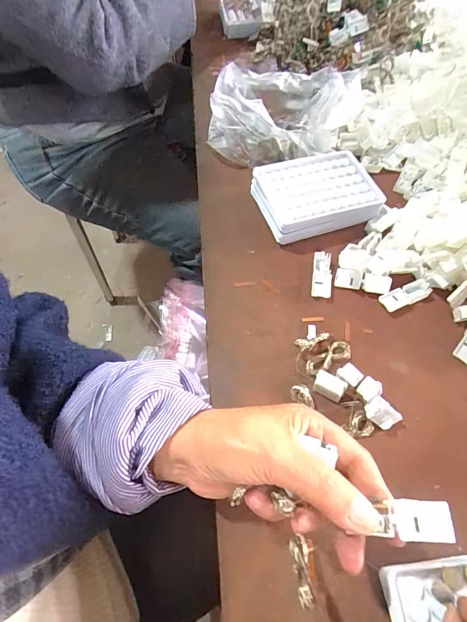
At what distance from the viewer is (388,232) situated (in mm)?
408

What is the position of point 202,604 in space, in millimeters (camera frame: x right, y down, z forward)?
(-36, 344, 419)

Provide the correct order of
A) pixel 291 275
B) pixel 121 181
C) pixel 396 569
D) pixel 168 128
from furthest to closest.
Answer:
pixel 168 128, pixel 121 181, pixel 291 275, pixel 396 569

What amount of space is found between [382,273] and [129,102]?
0.576 meters

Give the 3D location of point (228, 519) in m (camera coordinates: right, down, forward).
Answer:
(-0.003, 0.161, 0.275)

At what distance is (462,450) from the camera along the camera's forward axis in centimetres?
30.5

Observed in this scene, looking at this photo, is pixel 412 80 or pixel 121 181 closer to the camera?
pixel 412 80

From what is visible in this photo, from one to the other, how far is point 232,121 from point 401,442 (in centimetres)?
42.1

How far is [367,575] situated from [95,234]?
136.8 cm

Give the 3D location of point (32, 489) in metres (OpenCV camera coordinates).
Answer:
(-0.120, 0.106, 0.214)

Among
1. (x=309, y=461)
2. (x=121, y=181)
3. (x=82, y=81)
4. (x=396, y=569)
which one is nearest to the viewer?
(x=309, y=461)

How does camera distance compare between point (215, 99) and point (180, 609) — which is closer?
point (180, 609)

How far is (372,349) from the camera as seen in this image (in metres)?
0.354

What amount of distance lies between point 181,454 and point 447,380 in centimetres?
26.3

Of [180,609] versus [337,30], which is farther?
[337,30]

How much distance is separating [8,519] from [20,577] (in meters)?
0.051

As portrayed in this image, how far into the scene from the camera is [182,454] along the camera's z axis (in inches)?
9.14

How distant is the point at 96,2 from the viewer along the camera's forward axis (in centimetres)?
49.8

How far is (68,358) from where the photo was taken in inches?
11.23

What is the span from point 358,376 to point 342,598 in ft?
0.524

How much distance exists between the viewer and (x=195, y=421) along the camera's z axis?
24.0 centimetres

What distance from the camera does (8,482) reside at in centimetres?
20.3

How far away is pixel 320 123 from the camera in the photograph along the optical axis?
1.578ft
